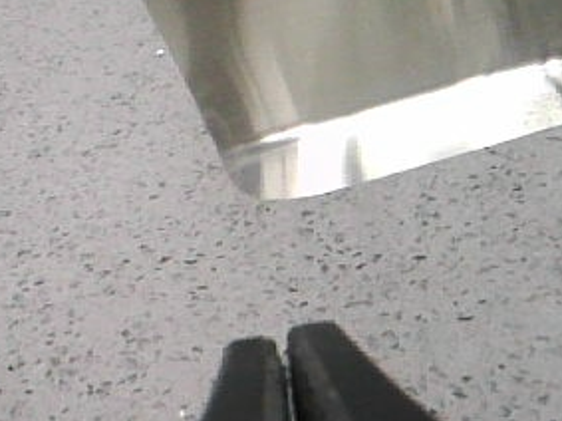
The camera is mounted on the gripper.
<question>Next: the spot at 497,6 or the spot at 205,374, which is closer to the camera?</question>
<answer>spot at 205,374</answer>
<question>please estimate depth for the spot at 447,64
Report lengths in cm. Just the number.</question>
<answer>66.9</answer>
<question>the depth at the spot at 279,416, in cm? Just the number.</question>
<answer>10.2</answer>
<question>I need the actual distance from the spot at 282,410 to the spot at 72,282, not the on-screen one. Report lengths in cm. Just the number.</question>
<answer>14.6</answer>
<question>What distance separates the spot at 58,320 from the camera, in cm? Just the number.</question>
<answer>23.1</answer>
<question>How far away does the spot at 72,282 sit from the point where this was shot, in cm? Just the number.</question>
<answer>24.1</answer>
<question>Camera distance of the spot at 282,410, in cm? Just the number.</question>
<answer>10.4</answer>
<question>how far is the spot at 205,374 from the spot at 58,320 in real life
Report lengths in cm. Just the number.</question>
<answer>4.2</answer>
